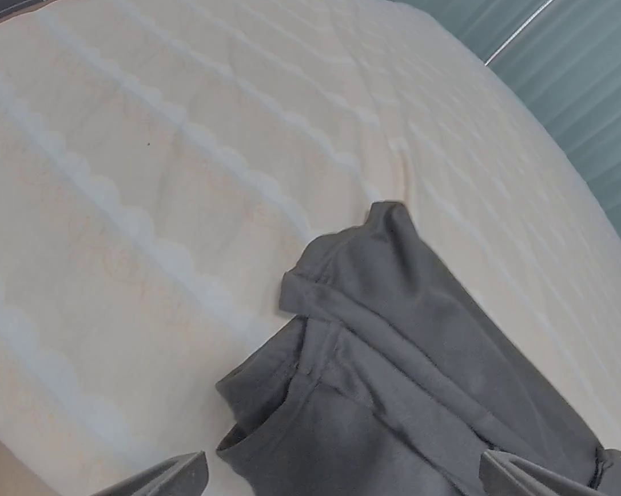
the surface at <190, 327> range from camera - 0.134 m.
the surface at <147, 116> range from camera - 0.190 m.
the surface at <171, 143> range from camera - 0.186 m.
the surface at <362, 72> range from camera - 0.355 m.
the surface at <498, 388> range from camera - 0.183 m.
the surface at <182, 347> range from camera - 0.128 m.
